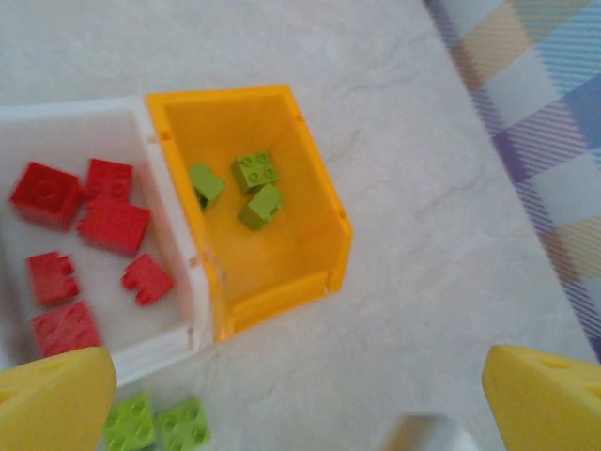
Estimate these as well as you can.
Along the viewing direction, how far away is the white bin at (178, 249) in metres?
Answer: around 0.237 m
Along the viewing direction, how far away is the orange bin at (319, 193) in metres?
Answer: around 0.302 m
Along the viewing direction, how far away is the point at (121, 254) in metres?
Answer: around 0.282 m
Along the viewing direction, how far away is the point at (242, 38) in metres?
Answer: around 0.411 m
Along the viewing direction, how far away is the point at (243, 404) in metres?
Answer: around 0.295 m
